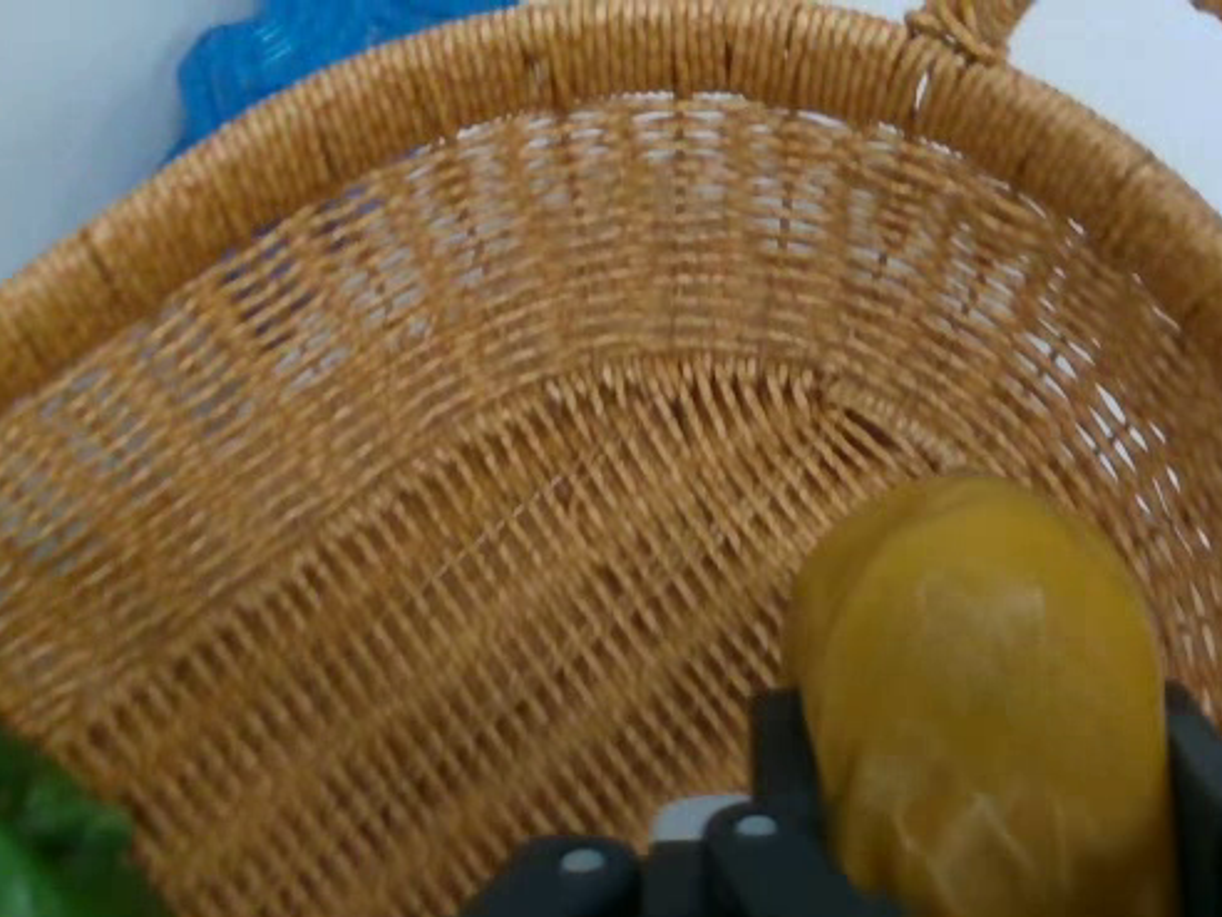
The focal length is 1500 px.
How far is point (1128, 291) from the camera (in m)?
0.295
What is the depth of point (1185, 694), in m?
0.184
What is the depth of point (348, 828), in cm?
31.0
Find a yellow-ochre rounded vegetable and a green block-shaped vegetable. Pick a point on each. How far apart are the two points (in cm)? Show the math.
Yellow-ochre rounded vegetable: at (999, 731), depth ~ 16.2 cm
Green block-shaped vegetable: at (8, 908), depth ~ 24.7 cm
Difference across the image ~ 15.1 cm
Depth difference = 24.7 - 16.2 = 8.5 cm
Distance = sqrt(difference across the image**2 + depth difference**2) = sqrt(15.1**2 + 8.5**2) = 17.3 cm
